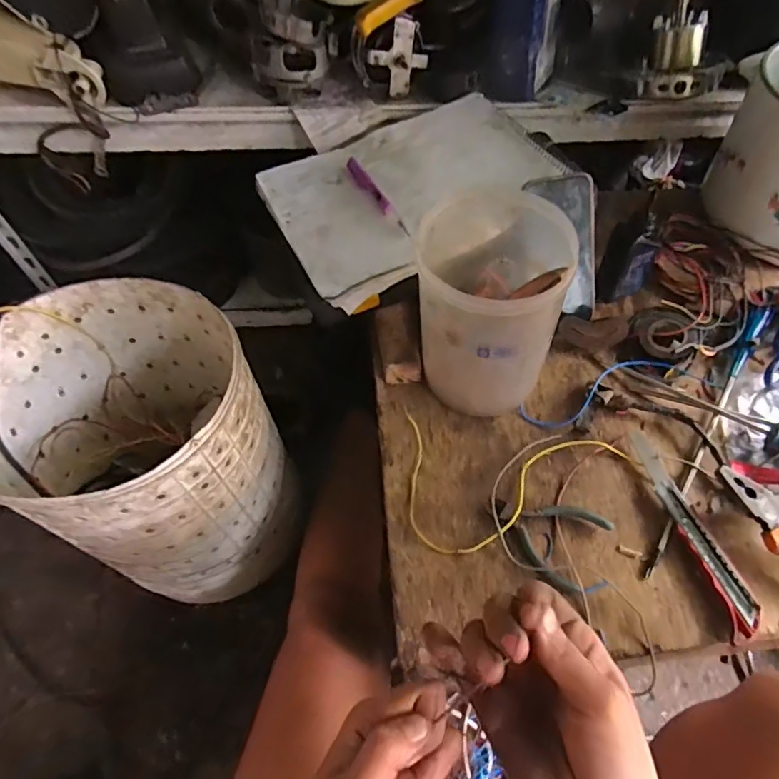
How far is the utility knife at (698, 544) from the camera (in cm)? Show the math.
Edge pixels: (637, 432), (755, 632)
Actual span parallel to the image plane ≈ 21.9 cm
Span in pixels = √((755 - 637)² + (632 - 432)²) = 232 px
Focal length ≈ 530 px
Depth = focal length · actual span / span in pixels = 530 · 21.9 / 232 = 50.0 cm
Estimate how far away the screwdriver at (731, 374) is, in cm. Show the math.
Edge pixels: (772, 302), (644, 577)
Actual span parallel to the image plane ≈ 31.3 cm
Span in pixels = √((772 - 644)² + (577 - 302)²) = 303 px
Depth = focal length · actual span / span in pixels = 530 · 31.3 / 303 = 54.7 cm
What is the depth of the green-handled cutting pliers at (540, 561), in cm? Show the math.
Edge pixels: (495, 522), (610, 522)
Actual span parallel to the image plane ≈ 10.7 cm
Span in pixels = 610 - 495 = 115 px
Depth = focal length · actual span / span in pixels = 530 · 10.7 / 115 = 49.3 cm
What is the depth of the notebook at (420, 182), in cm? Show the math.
Edge pixels: (292, 253), (513, 118)
Actual span parallel to the image plane ≈ 29.1 cm
Span in pixels = √((513 - 292)² + (253 - 118)²) = 259 px
Depth = focal length · actual span / span in pixels = 530 · 29.1 / 259 = 59.5 cm
